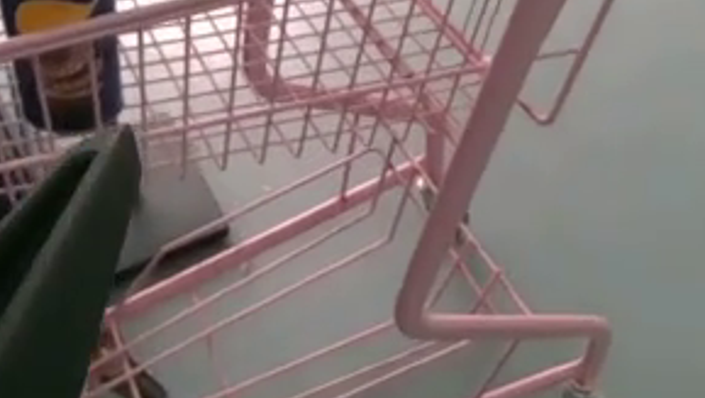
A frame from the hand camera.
### What's the distance between the point at (606, 396) and the point at (320, 367)?
[A] 0.400 metres [B] 0.240 metres [C] 0.668 metres [D] 0.144 metres
[A]

### whats closer to the camera the point at (408, 360) or the point at (576, 245)
[A] the point at (408, 360) [B] the point at (576, 245)
[A]

### Guess how far the point at (230, 179) is from the lens.
[A] 0.305 metres [B] 1.305 metres [C] 0.147 metres [D] 0.631 metres
[B]

### Please tell me the depth of the point at (618, 372) as seen from the camera.
[A] 1.133 metres [B] 1.621 metres
[A]

### Along the viewing direction, how far away is the point at (508, 369)?
[A] 7.457 metres [B] 1.099 metres [C] 3.939 metres [D] 2.081 metres
[B]

### Judge whether the point at (320, 367) lies more than 0.6 metres away from the camera.
[A] No [B] Yes
[B]

### depth from camera for the point at (606, 396)
[A] 1.109 metres [B] 0.328 metres [C] 0.603 metres
[A]

### Tell me how far it is between the point at (576, 245) and the point at (408, 360).
[A] 0.364 metres [B] 0.773 metres
[A]

